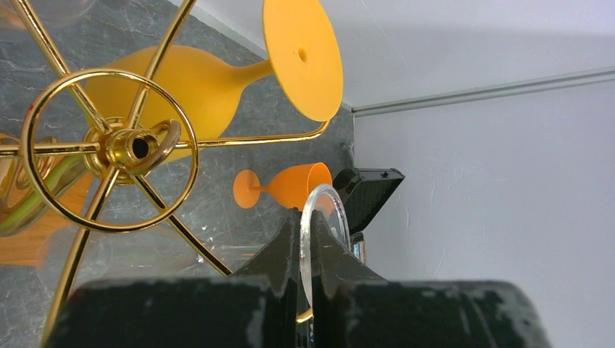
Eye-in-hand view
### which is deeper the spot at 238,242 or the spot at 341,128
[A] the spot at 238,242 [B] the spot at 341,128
B

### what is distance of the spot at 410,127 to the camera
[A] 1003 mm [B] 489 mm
A

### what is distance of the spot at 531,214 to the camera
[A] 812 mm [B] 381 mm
A

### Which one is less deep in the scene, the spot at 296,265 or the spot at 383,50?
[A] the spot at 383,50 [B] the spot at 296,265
B

